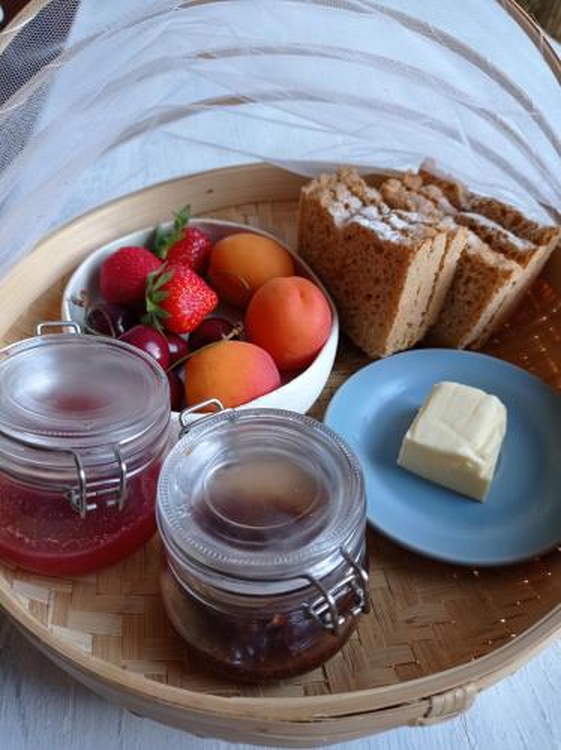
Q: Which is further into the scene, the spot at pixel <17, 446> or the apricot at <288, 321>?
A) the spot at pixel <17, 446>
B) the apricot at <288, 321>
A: B
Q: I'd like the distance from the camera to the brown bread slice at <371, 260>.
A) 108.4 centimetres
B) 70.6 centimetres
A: B
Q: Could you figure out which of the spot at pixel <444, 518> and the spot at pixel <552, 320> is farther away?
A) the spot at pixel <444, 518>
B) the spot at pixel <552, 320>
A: B
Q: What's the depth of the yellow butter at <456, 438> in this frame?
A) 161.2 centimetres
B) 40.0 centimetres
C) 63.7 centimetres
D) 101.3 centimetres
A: C
